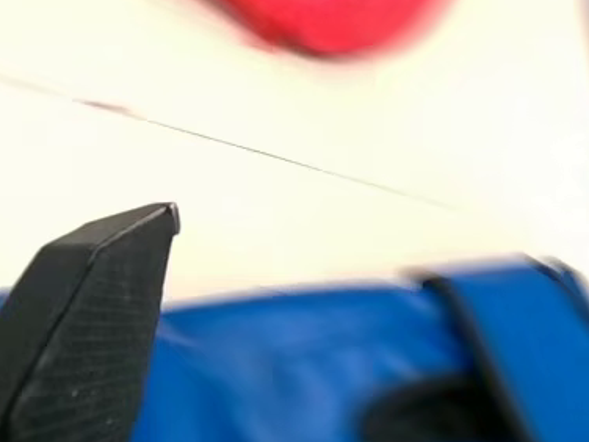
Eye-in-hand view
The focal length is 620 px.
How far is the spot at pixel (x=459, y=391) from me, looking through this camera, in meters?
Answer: 0.203
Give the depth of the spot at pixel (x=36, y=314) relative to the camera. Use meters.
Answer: 0.068
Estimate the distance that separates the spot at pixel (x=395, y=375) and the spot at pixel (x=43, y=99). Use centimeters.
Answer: 22.1
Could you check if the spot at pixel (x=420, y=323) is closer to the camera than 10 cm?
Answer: no
